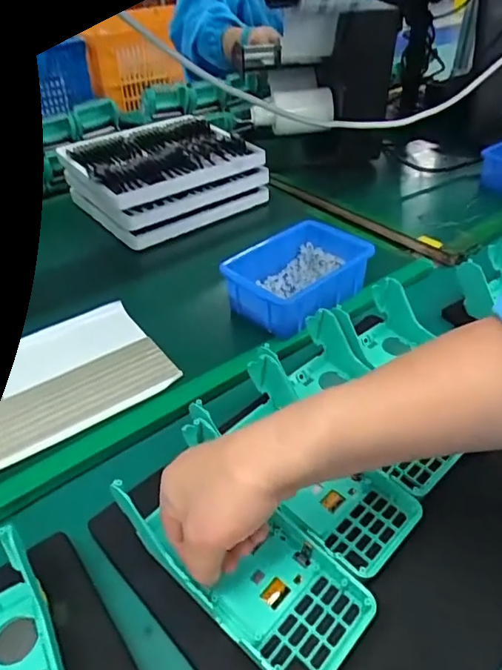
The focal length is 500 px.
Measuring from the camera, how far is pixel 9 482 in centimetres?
39.2

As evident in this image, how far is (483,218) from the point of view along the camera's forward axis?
2.179ft

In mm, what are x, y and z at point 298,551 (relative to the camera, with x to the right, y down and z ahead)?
(32, 148, 344)

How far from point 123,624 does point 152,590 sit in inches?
1.00

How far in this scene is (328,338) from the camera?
0.47 metres

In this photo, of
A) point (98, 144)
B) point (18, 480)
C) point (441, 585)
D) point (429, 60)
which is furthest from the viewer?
point (429, 60)

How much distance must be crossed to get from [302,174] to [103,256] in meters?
0.35

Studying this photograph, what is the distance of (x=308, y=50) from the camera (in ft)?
2.52

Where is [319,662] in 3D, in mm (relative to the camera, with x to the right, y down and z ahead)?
(40, 193, 297)

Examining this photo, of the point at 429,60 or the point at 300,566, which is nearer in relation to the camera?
the point at 300,566

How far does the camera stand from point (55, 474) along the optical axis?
1.318 ft

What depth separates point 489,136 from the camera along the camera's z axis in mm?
819

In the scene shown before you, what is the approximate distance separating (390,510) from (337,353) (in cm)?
15.1

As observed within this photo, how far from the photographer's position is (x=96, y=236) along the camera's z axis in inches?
27.02

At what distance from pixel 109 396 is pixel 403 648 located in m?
0.30

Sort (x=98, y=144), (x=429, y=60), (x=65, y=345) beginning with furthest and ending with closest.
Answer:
(x=429, y=60) → (x=98, y=144) → (x=65, y=345)

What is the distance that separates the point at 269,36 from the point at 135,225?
0.45 metres

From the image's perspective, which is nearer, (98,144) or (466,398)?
(466,398)

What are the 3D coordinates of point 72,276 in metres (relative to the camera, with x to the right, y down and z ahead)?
(-0.221, -0.073, 0.622)

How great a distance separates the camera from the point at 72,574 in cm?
34.0

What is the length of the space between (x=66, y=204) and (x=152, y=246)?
0.692ft

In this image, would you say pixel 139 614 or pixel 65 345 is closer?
pixel 139 614

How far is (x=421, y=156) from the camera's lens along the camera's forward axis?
0.87 metres
